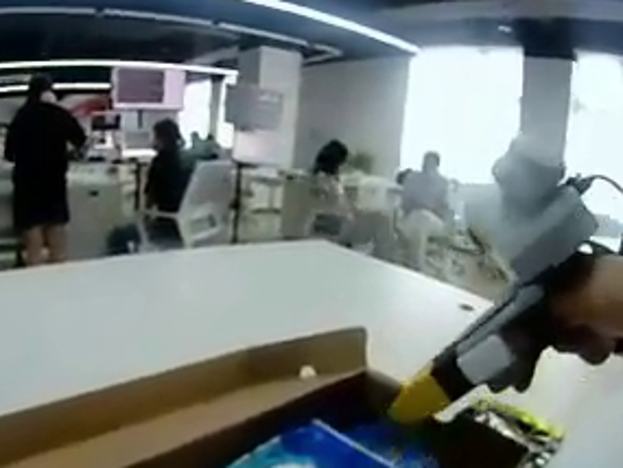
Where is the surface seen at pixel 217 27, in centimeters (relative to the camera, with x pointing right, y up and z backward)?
(-111.0, 267.9, -539.4)

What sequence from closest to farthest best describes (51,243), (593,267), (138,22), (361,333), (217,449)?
(593,267)
(217,449)
(361,333)
(51,243)
(138,22)

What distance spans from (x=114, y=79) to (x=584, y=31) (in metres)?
4.306

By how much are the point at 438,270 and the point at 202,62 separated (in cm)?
484.5

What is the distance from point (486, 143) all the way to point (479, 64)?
1.004 meters

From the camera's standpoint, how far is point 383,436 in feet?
1.084

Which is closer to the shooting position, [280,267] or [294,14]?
[280,267]

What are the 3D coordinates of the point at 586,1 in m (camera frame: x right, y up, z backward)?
(2.490, 2.288, -3.300)

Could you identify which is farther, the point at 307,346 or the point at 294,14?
the point at 294,14

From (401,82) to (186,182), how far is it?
3.981 metres

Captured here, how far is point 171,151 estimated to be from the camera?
9.228ft

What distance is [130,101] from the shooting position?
3054 mm

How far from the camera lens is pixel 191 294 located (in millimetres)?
774

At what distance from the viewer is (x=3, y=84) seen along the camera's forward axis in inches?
205.34

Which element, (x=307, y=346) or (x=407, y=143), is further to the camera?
(x=407, y=143)

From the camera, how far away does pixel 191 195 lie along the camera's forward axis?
2759 millimetres

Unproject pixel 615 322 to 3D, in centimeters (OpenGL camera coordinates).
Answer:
(17.7, -4.0, -22.3)

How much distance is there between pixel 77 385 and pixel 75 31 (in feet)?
19.584

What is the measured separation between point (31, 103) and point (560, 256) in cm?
280.1

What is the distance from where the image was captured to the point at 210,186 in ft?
9.633

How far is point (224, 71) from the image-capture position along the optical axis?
259.30 inches

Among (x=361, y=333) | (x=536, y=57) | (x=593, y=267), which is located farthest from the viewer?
(x=536, y=57)

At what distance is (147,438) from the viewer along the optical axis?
0.305m
